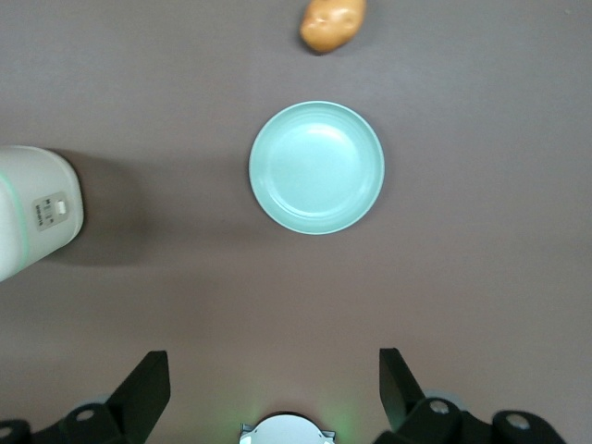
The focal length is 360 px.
Question: How far from the tips of my gripper is the green plate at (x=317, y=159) (millimeters)?
Answer: 414 mm

